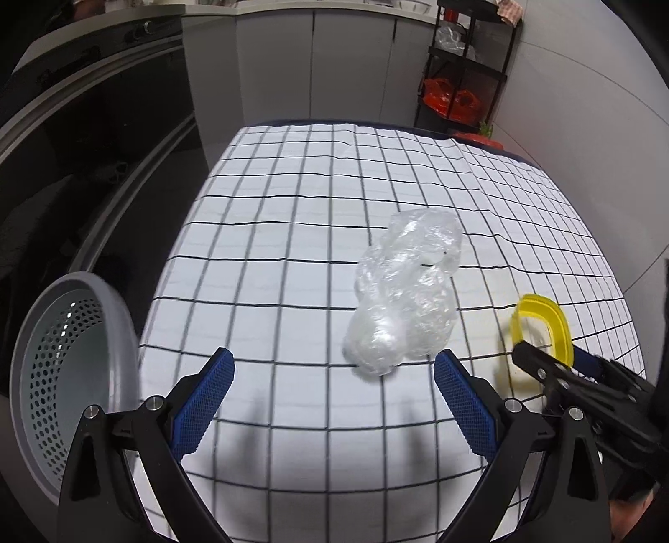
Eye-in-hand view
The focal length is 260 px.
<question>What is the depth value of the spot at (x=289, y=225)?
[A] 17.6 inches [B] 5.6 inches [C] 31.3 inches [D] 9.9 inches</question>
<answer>D</answer>
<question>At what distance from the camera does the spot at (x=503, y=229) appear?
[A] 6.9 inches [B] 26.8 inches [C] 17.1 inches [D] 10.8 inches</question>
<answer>D</answer>
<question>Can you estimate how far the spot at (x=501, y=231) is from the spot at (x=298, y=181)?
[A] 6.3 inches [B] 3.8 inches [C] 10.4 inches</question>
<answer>C</answer>
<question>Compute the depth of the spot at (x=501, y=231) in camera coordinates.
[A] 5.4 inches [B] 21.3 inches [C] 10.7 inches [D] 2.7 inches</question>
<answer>C</answer>
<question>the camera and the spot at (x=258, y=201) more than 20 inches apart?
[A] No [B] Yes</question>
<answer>A</answer>
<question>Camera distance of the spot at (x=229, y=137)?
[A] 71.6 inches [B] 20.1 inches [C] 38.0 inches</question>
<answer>C</answer>
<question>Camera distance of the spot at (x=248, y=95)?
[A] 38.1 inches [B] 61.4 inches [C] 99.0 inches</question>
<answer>A</answer>
